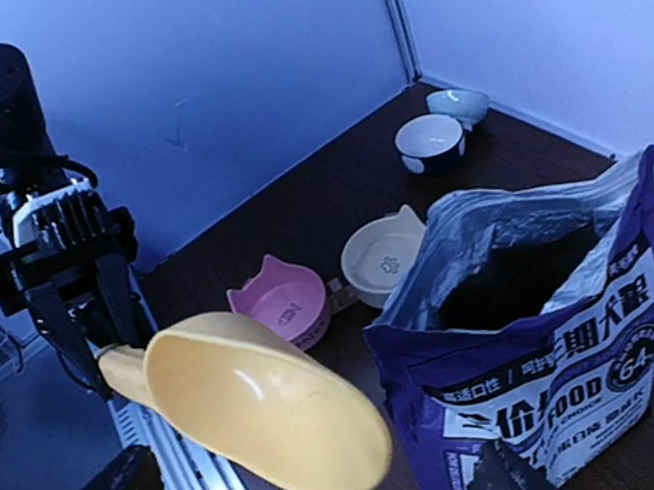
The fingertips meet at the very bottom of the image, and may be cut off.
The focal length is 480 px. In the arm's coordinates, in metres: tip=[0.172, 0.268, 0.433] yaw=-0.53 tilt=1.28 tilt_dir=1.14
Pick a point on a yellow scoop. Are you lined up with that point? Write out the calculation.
Yellow scoop: at (245, 394)
Spot straight below the gripper: below the picture
Gap right in the picture ≈ -0.033 m
Gap up in the picture ≈ 0.041 m
Picture right, in the arm's axes = (cos(yaw), sin(yaw)) = (cos(-0.53), sin(-0.53)) = (0.863, -0.506)
Picture up, in the arm's axes = (-sin(yaw), cos(yaw)) = (0.506, 0.863)
Move = gap right × picture right + gap up × picture up = -0.033 × (0.863, -0.506) + 0.041 × (0.506, 0.863) = (-0.008, 0.052) m
Goal = tip + move = (0.172, 0.268) + (-0.008, 0.052) = (0.164, 0.320) m
Distance to move = √((-0.008)² + 0.052²) = 0.053 m
Lined up (within 0.02 m)? 0.053 ≥ 0.02, so no
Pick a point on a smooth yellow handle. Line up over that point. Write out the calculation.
Smooth yellow handle: at (122, 370)
Spot straight below the gripper: below the picture
Gap right in the picture ≈ -0.128 m
Gap up in the picture ≈ 0.086 m
Picture right, in the arm's axes = (cos(yaw), sin(yaw)) = (cos(-0.53), sin(-0.53)) = (0.863, -0.506)
Picture up, in the arm's axes = (-sin(yaw), cos(yaw)) = (0.506, 0.863)
Move = gap right × picture right + gap up × picture up = -0.128 × (0.863, -0.506) + 0.086 × (0.506, 0.863) = (-0.067, 0.139) m
Goal = tip + move = (0.172, 0.268) + (-0.067, 0.139) = (0.105, 0.407) m
Distance to move = √((-0.067)² + 0.139²) = 0.154 m
Lined up before the move (within 0.02 m)? 0.154 ≥ 0.02, so no
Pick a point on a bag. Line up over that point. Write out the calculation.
Bag: at (518, 334)
Spot straight below the gripper: below the picture
Gap right in the picture ≈ 0.073 m
Gap up in the picture ≈ 0.102 m
Picture right, in the arm's axes = (cos(yaw), sin(yaw)) = (cos(-0.53), sin(-0.53)) = (0.863, -0.506)
Picture up, in the arm's axes = (-sin(yaw), cos(yaw)) = (0.506, 0.863)
Move = gap right × picture right + gap up × picture up = 0.073 × (0.863, -0.506) + 0.102 × (0.506, 0.863) = (0.115, 0.051) m
Goal = tip + move = (0.172, 0.268) + (0.115, 0.051) = (0.287, 0.319) m
Distance to move = √(0.115² + 0.051²) = 0.126 m
Lined up before the move (within 0.02 m)? 0.126 ≥ 0.02, so no
